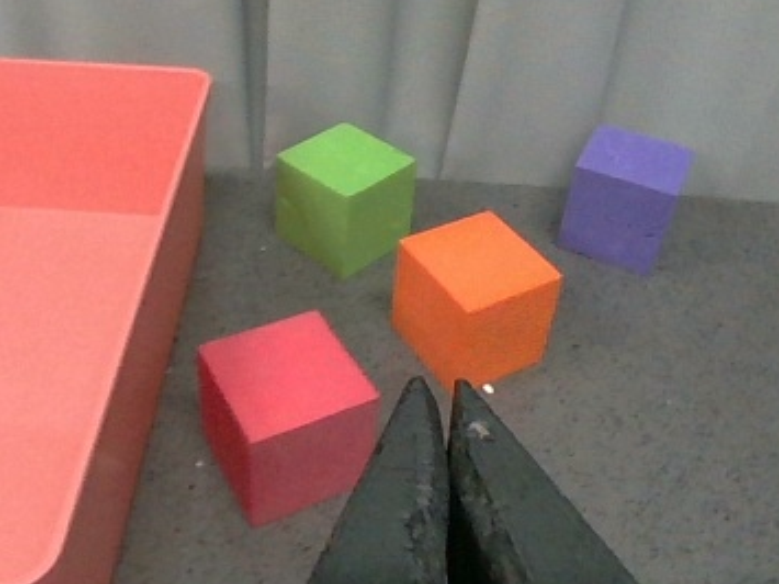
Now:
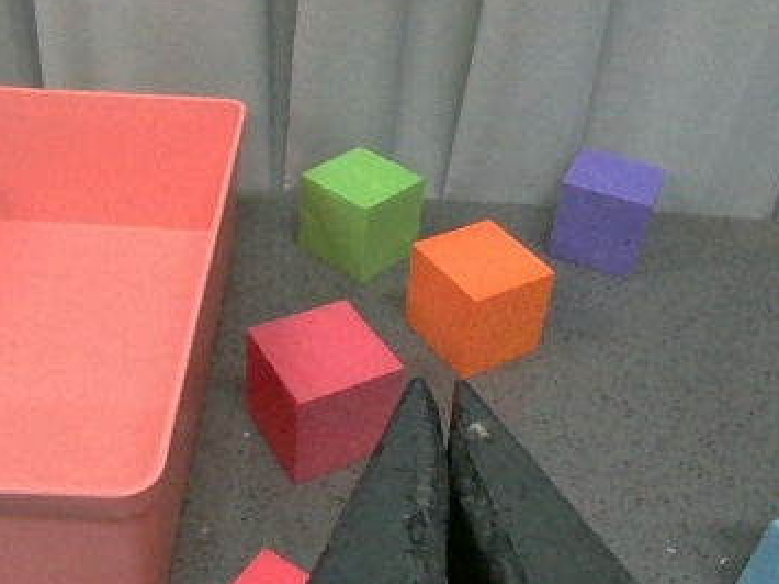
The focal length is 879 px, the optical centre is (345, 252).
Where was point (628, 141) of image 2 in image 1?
[651, 116]
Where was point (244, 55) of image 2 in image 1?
[215, 17]
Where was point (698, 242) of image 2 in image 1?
[728, 232]
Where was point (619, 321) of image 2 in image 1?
[637, 326]
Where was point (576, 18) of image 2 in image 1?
out of view
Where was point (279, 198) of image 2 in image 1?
[256, 178]
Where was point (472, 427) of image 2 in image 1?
on the gripper
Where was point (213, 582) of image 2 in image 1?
out of view
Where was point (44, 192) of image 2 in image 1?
out of view
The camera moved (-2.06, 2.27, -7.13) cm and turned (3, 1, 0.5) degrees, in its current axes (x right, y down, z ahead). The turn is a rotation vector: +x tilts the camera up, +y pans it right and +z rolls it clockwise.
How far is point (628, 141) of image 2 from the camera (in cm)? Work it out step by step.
Same point in image 1: (651, 116)
Lens distortion: small
Without the rotation = (651, 116) rotated by (-3, -1, -0.5) degrees = (631, 161)
Parallax in y = 161 - 141 = 20 px
Pixels from centre = 161 - 252 = -91 px
Depth = (focal length * move down - pixels from centre * move ahead) / parallax = (879 * 2.27 - (-91) * (-7.13)) / 20 = (1995.33 - 648.83) / 20 = 1346.5 / 20 = 67.3 cm
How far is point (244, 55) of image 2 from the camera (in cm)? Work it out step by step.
Same point in image 1: (215, 17)
Lens distortion: small
Without the rotation = (215, 17) rotated by (-3, -1, -0.5) degrees = (199, 66)
Parallax in x = 199 - 244 = -45 px
Pixels from centre = 199 - 345 = -146 px
Depth = (focal length * move right - pixels from centre * move ahead) / parallax = (879 * (-2.06) - (-146) * (-7.13)) / (-45) = (-1810.74 - 1040.98) / (-45) = -2851.72 / (-45) = 63.4 cm
